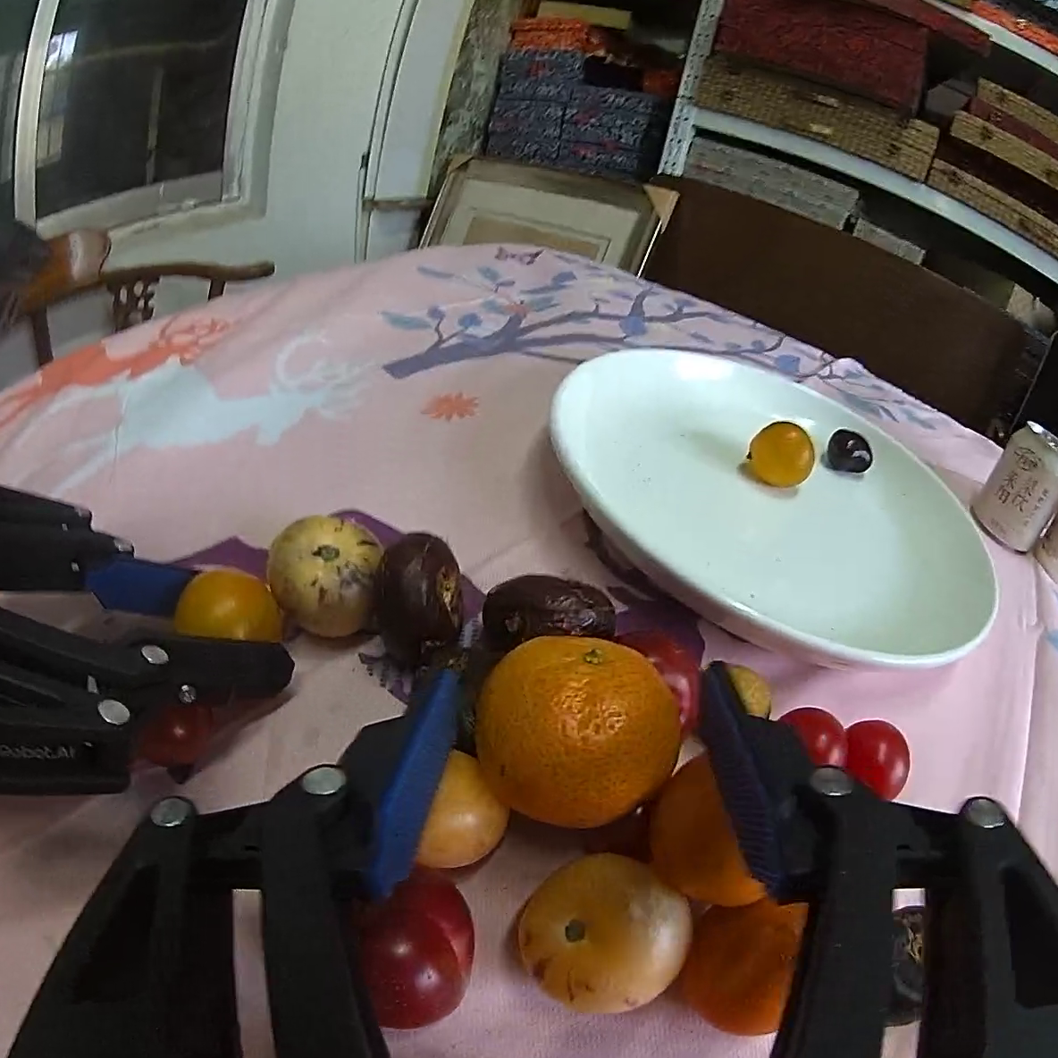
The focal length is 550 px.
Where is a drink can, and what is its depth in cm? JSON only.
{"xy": [1033, 477], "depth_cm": 30.4}
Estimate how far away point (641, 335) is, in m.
0.459
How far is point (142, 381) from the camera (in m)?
0.253
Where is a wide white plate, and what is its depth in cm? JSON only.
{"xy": [839, 569], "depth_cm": 25.5}
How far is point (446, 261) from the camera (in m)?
0.531
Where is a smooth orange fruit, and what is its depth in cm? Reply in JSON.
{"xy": [576, 718], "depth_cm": 10.4}
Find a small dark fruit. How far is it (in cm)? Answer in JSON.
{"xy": [849, 453], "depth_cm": 32.5}
